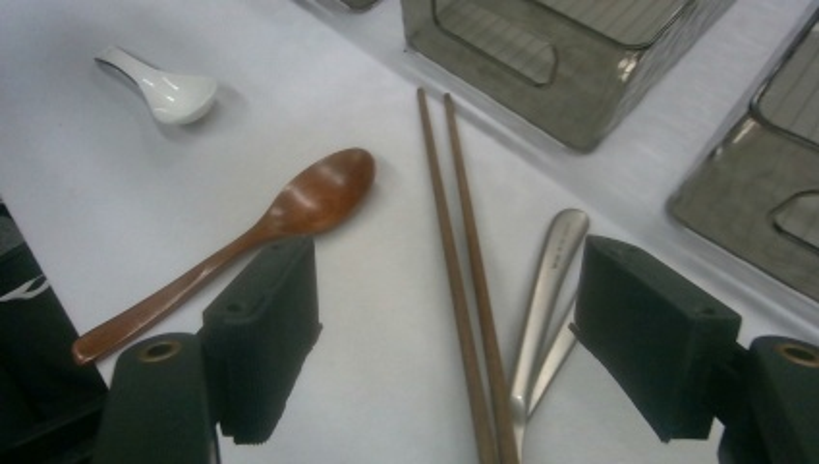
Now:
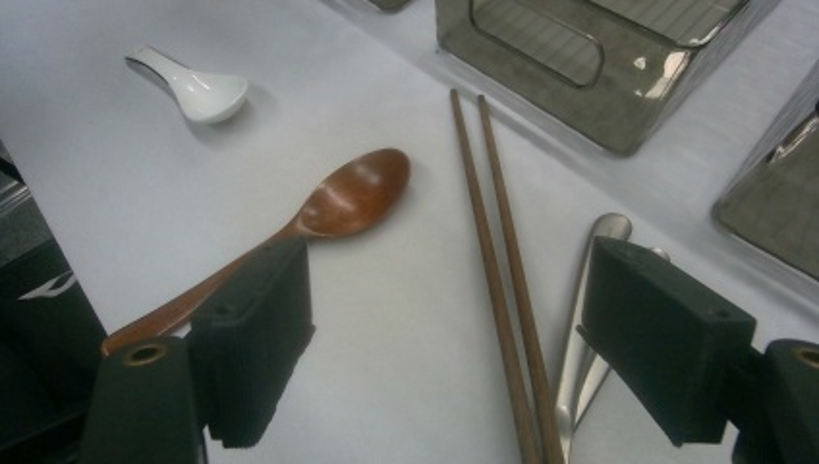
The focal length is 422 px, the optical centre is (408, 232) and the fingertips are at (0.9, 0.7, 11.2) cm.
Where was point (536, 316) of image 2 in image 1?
[494, 310]
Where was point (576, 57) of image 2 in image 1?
[538, 55]
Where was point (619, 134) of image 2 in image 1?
[579, 131]
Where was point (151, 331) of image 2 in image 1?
[121, 332]
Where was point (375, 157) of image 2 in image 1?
[341, 157]
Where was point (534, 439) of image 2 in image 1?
[489, 428]
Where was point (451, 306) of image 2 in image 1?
[413, 301]
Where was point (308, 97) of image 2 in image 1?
[277, 97]
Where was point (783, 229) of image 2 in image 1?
[732, 222]
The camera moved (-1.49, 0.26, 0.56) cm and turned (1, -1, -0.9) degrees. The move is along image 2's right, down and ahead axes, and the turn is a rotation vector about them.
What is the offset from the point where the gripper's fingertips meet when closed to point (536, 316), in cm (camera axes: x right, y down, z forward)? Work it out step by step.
In image 1: (494, 310)
Lens distortion: small
Without the rotation = (494, 310) rotated by (-1, 1, 0.9) degrees = (501, 319)
Disparity in x = 501 - 536 = -35 px
Pixels from centre = 501 - 408 = 93 px
Depth = (focal length * move right - pixels from centre * move ahead) / disparity = (422 * (-1.49) - 93 * 0.56) / (-35) = (-628.78 - 52.08) / (-35) = -680.86 / (-35) = 19.5 cm
Right of the camera = (x - centre x) * depth / focal length = (536 - 408) * 19.5 / 422 = 5.9 cm
Down from the camera = (y - centre y) * depth / focal length = (316 - 232) * 19.5 / 422 = 3.9 cm
Offset = (right, down, depth) - fingertips = (5.9, 3.9, 19.5) - (0.9, 0.7, 11.2) = (5.0, 3.2, 8.3) cm
If I closed now, would that point be between the fingertips? no
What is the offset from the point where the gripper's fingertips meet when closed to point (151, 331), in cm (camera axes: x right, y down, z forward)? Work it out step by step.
In image 1: (121, 332)
Lens distortion: small
Without the rotation = (121, 332) rotated by (-1, 1, 0.9) degrees = (129, 334)
Disparity in x = 129 - 151 = -22 px
Pixels from centre = 129 - 408 = -279 px
Depth = (focal length * move right - pixels from centre * move ahead) / disparity = (422 * (-1.49) - (-279) * 0.56) / (-22) = (-628.78 - (-156.24)) / (-22) = -472.54 / (-22) = 21.5 cm
Right of the camera ~ -13.3 cm
Down from the camera ~ 5.1 cm
Offset = (right, down, depth) - fingertips = (-13.3, 5.1, 21.5) - (0.9, 0.7, 11.2) = (-14.2, 4.4, 10.3) cm
If I closed now, would that point be between the fingertips? no
